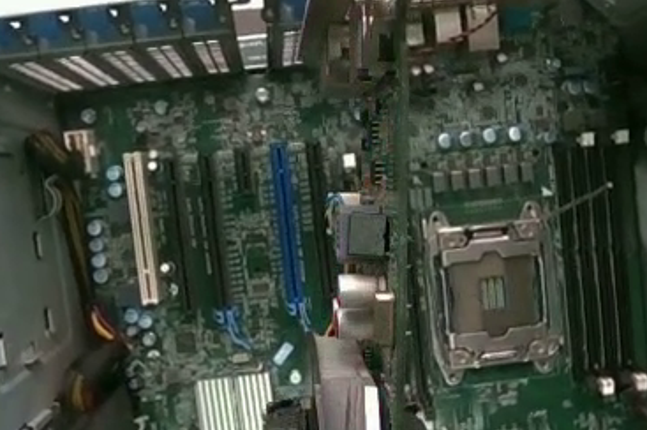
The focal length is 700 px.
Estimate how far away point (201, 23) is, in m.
0.29
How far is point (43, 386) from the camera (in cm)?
32.5
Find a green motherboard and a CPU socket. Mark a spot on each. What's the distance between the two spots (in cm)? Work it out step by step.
Green motherboard: at (224, 173), depth ≈ 40.0 cm
CPU socket: at (487, 275), depth ≈ 40.6 cm
Difference in the image plane ≈ 16.4 cm
Depth difference = 40.6 - 40.0 = 0.6 cm
Distance = sqrt(difference in the image plane^2 + depth difference^2) = sqrt(16.4^2 + 0.6^2) = 16.4 cm
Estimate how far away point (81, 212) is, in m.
0.39
